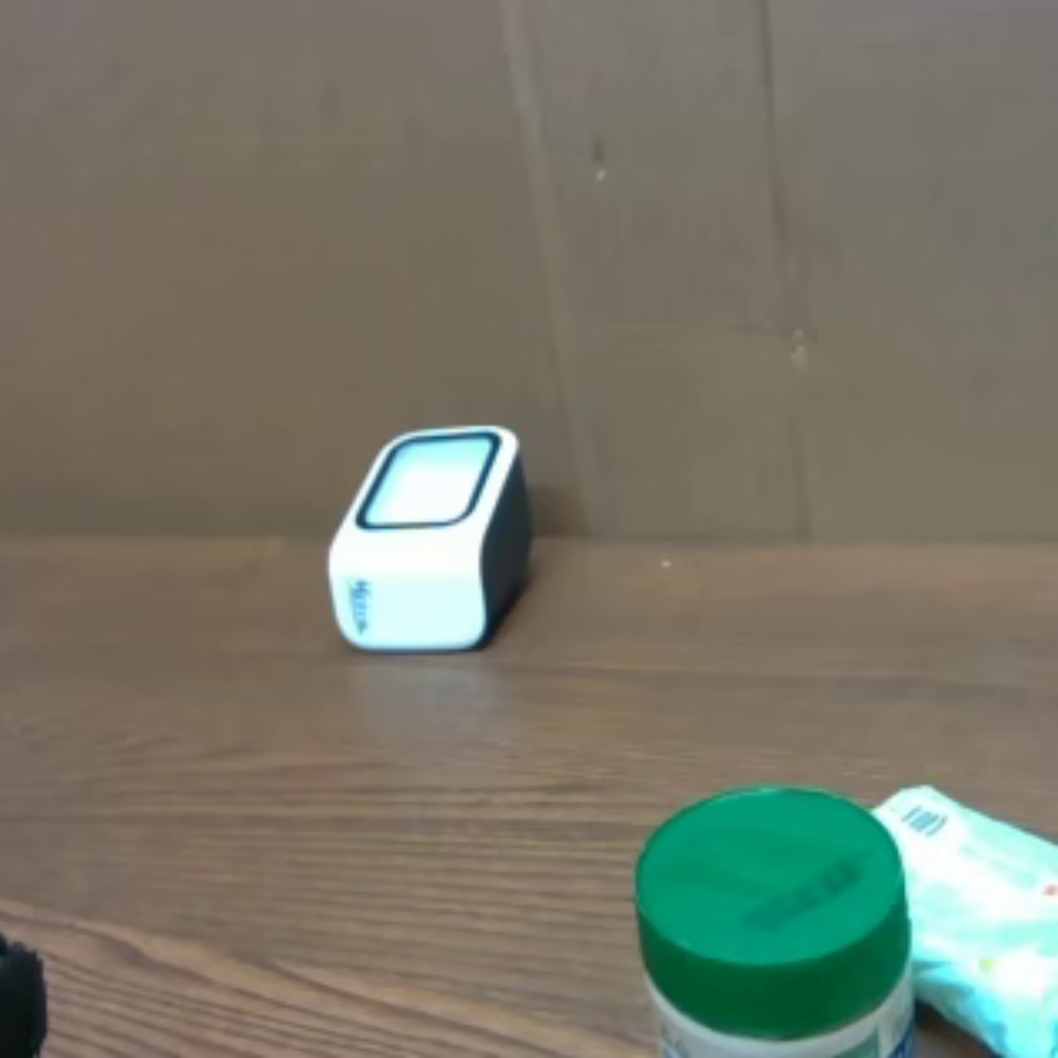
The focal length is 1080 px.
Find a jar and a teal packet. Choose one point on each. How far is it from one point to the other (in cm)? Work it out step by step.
Jar: pixel (773, 899), depth ≈ 25.2 cm
Teal packet: pixel (999, 886), depth ≈ 32.5 cm
Gap in the image plane ≈ 8.2 cm
Depth gap = 32.5 − 25.2 = 7.3 cm
Distance = √(gap in the image plane² + depth gap²) = √(8.2² + 7.3²) = 11.0 cm
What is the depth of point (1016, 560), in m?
0.572
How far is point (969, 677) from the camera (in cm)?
47.7
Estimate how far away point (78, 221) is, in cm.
77.3
